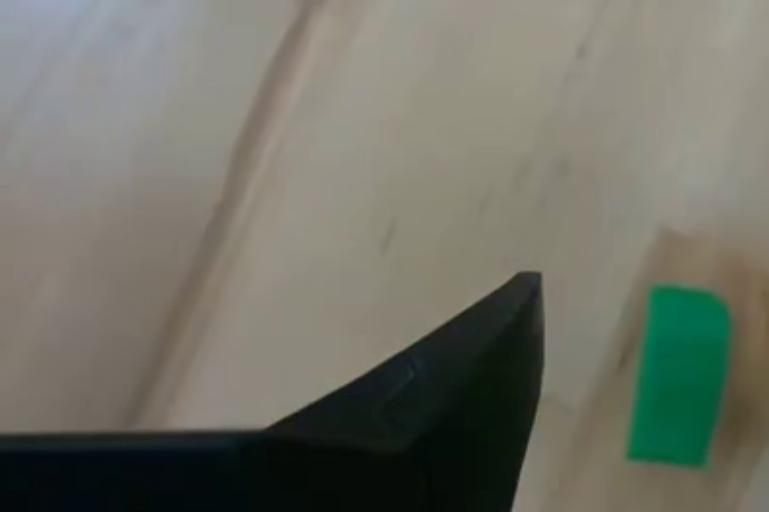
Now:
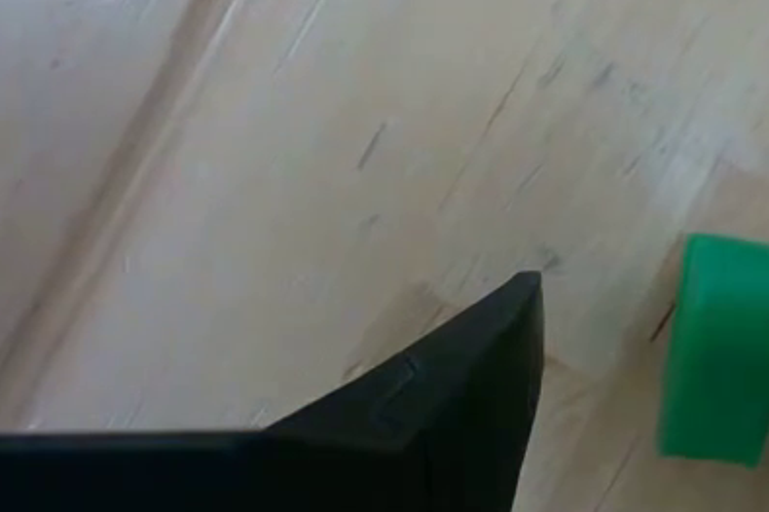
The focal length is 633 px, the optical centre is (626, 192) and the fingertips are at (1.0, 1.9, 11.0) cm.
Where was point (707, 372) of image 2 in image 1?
[663, 393]
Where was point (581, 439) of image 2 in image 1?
[567, 452]
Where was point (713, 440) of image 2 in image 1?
[669, 447]
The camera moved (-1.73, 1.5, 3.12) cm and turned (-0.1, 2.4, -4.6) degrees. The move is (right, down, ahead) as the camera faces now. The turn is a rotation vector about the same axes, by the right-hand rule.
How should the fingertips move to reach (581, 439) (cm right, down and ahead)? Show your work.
Match in image 1: (567, 452)
Lens distortion: small
With the camera's turn undone = (567, 452) rotated by (0.1, -2.4, 4.6) degrees = (519, 445)
Parallax in x = 519 - 581 = -62 px
Pixels from centre = 519 - 626 = -107 px
Depth = (focal length * move right - pixels from centre * move ahead) / parallax = (633 * (-1.73) - (-107) * 3.12) / (-62) = (-1095.09 - (-333.84)) / (-62) = -761.25 / (-62) = 12.3 cm
Right of the camera = (x - centre x) * depth / focal length = (581 - 626) * 12.3 / 633 = -0.9 cm
Down from the camera = (y - centre y) * depth / focal length = (439 - 192) * 12.3 / 633 = 4.8 cm
From the fingertips = (right, down, depth) - fingertips = (-0.9, 4.8, 12.3) - (1.0, 1.9, 11.0) = (-1.9, 2.9, 1.3) cm
Would closing now pinch that exact spot? no
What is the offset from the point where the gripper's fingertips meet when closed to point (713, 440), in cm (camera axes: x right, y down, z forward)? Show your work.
Match in image 1: (669, 447)
Lens distortion: small
With the camera's turn undone = (669, 447) rotated by (0.1, -2.4, 4.6) degrees = (622, 447)
Parallax in x = 622 - 713 = -91 px
Pixels from centre = 622 - 626 = -4 px
Depth = (focal length * move right - pixels from centre * move ahead) / parallax = (633 * (-1.73) - (-4) * 3.12) / (-91) = (-1095.09 - (-12.48)) / (-91) = -1082.61 / (-91) = 11.9 cm
Right of the camera = (x - centre x) * depth / focal length = (713 - 626) * 11.9 / 633 = 1.6 cm
Down from the camera = (y - centre y) * depth / focal length = (440 - 192) * 11.9 / 633 = 4.7 cm
From the fingertips = (right, down, depth) - fingertips = (1.6, 4.7, 11.9) - (1.0, 1.9, 11.0) = (0.6, 2.8, 0.9) cm
Would closing now pinch that exact spot? no
